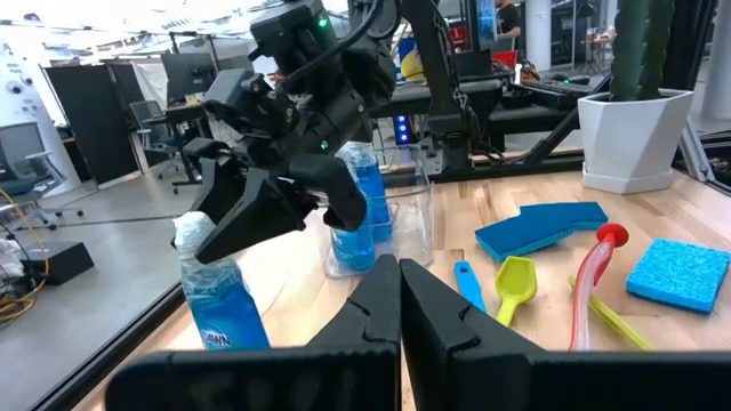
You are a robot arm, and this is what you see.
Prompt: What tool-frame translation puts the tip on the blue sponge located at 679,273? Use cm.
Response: Right: 27.5 cm; down: 11.5 cm; forward: 20.2 cm.

